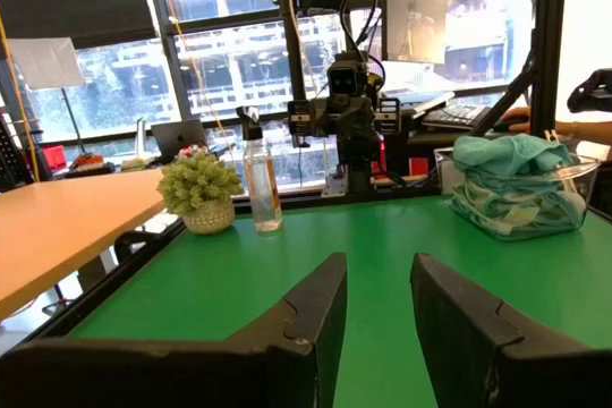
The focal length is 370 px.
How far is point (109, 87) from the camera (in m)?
3.400
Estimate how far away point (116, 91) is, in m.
3.411
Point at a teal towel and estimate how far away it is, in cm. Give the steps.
Position in the image: (521, 154)
Edge pixels: (512, 136), (512, 175)
Size in the image = 175 - 136 = 39 px
True size ≈ 5.2 cm
Depth = focal length · true size / size in the image = 370 · 5.2 / 39 = 49.3 cm
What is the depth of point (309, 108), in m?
0.592
